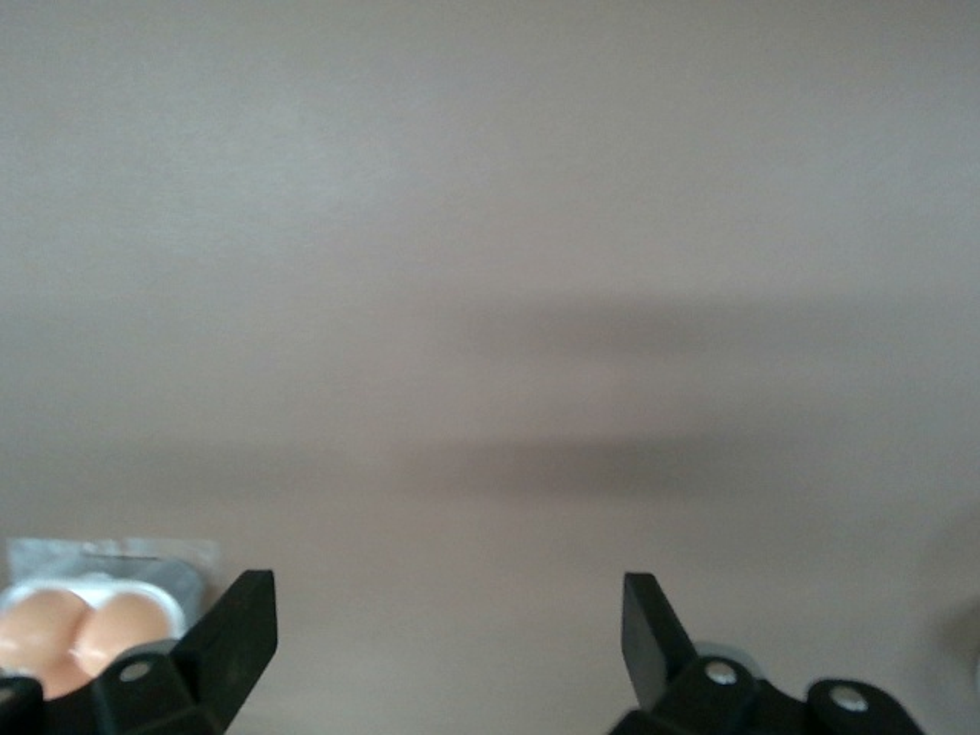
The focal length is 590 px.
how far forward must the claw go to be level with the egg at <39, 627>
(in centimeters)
Roughly 14.6 cm.

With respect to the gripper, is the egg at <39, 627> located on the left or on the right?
Left, as far as I can tell.

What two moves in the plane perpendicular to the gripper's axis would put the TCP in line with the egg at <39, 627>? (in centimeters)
It's 23.4 cm left and 9.7 cm down in the gripper's frame.

